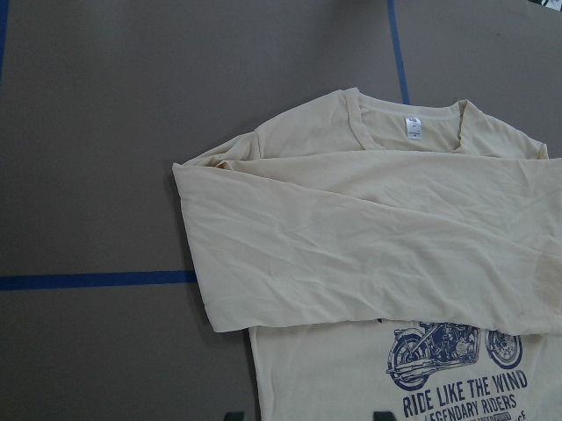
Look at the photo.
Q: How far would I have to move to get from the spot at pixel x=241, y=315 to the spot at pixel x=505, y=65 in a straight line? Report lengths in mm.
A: Straight line: 500 mm.
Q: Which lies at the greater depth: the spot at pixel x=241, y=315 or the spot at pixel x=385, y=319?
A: The spot at pixel x=385, y=319 is the farther one.
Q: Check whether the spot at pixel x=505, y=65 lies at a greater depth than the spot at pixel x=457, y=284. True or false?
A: true
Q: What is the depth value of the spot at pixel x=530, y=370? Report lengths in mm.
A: I'd estimate 436 mm.
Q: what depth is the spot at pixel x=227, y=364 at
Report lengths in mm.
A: Depth: 322 mm.
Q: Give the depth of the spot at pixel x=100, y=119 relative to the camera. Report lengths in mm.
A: Roughly 335 mm.
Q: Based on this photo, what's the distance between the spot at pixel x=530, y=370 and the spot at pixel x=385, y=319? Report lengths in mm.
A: Roughly 189 mm.
